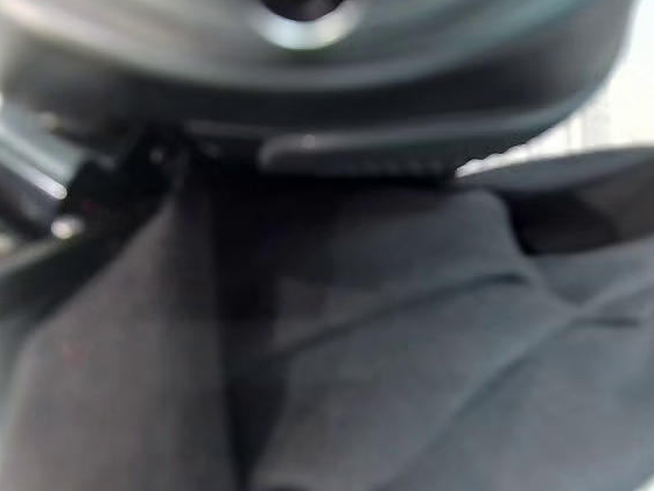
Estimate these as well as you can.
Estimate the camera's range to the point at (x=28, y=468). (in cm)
4.6
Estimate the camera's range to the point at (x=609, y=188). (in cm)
12.1
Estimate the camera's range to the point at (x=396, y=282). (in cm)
6.3
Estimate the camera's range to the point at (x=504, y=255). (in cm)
7.2
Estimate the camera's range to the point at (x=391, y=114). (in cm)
6.5
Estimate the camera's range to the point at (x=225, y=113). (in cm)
6.5
